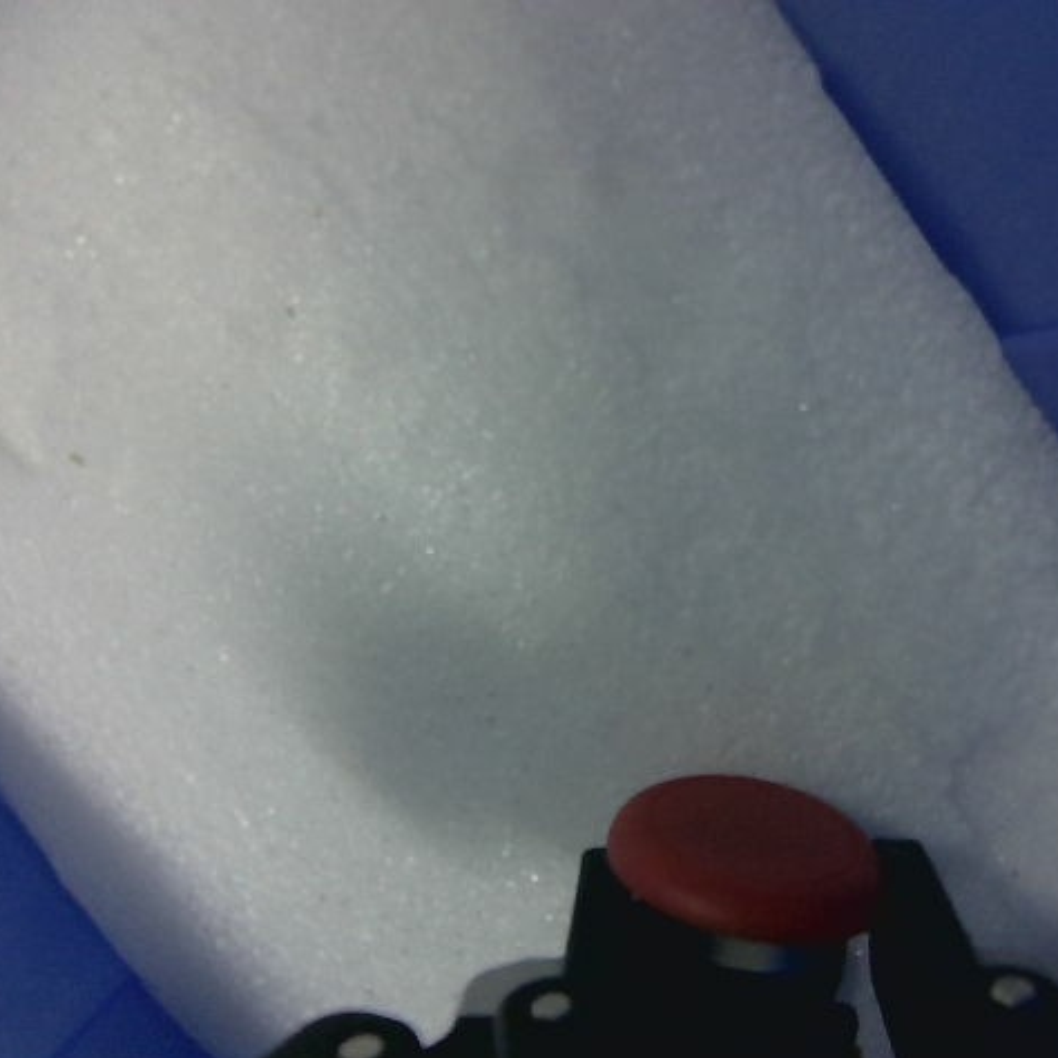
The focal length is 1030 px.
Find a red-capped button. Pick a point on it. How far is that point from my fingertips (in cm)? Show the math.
Where the fingertips would meet: pixel (749, 910), depth ~ 16.0 cm
Red-capped button: pixel (739, 858), depth ~ 14.0 cm
Ahead = object depth - fingertip depth = 14.0 - 16.0 = -2.0 cm
Right of the fingertips ~ -0.3 cm
Down from the fingertips ~ -1.4 cm
Straight-line distance = sqrt(ahead**2 + right**2 + down**2) = sqrt((-2.0)**2 + (-0.3)**2 + (-1.4)**2) = 2.5 cm
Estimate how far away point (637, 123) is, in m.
0.149
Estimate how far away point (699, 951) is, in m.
0.134
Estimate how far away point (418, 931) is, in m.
0.163
